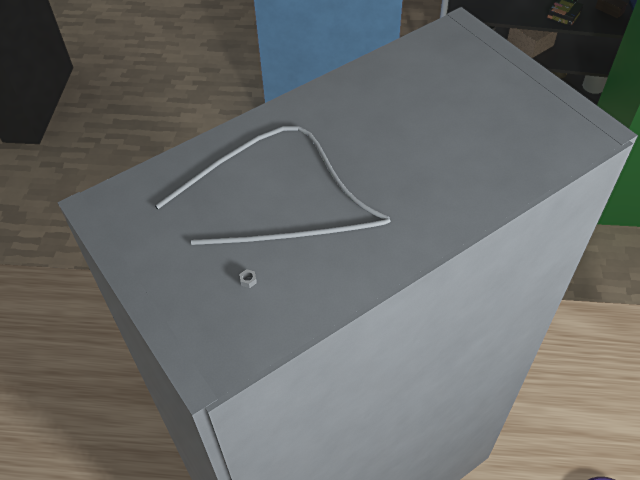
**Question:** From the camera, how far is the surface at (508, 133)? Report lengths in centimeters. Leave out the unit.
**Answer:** 52.4

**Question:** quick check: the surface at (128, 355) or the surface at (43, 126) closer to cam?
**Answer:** surface at (128, 355)

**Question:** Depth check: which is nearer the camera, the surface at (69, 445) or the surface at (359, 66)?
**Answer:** surface at (359, 66)

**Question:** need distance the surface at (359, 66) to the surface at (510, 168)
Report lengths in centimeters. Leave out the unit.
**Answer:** 14.9

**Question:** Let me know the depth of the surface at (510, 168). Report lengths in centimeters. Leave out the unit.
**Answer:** 50.4

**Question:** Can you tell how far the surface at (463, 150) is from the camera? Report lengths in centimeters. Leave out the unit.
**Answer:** 51.5

